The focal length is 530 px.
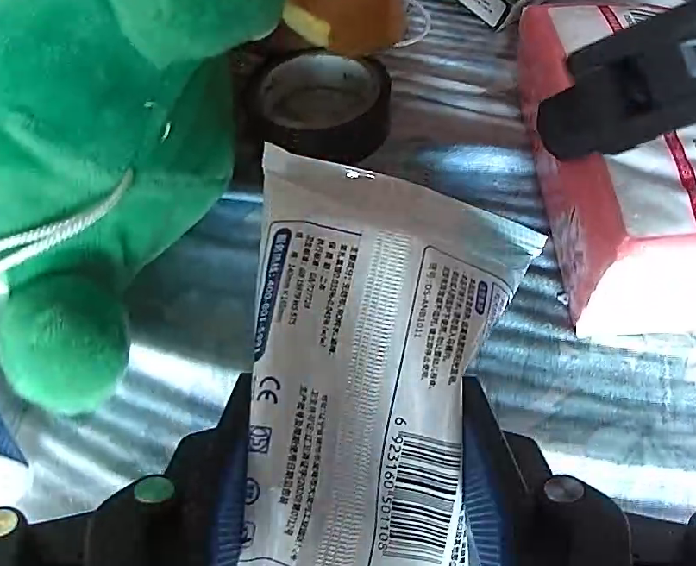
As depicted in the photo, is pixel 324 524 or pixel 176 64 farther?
pixel 176 64

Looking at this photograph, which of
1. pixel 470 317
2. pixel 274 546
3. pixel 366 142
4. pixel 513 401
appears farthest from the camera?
pixel 366 142

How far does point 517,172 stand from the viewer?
18.0cm

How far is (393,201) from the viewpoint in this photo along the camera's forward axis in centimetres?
12.2

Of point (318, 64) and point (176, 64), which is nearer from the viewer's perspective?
point (176, 64)

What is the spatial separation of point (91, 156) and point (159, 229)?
33 millimetres

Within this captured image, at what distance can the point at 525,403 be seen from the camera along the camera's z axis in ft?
0.457

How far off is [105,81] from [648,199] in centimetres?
14.6

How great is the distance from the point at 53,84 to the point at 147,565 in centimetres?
11.2

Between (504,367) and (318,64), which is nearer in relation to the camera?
(504,367)

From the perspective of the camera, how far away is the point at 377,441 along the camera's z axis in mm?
104

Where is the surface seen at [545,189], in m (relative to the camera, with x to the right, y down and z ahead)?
(0.068, -0.032, 0.171)

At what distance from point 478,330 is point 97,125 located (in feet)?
0.349

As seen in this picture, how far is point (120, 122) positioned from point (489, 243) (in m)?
0.098

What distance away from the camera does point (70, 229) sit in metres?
0.127

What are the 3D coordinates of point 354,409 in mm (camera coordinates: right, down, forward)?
(1, 26, 105)

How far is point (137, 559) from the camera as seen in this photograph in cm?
6.3

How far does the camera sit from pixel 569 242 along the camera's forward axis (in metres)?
0.151

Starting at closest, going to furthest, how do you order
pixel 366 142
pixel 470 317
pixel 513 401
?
pixel 470 317
pixel 513 401
pixel 366 142

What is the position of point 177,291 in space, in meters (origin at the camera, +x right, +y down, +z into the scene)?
(-0.053, 0.003, 0.160)

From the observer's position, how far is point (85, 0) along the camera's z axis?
0.358ft

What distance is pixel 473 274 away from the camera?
11.9 cm

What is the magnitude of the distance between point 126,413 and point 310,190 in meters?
0.083
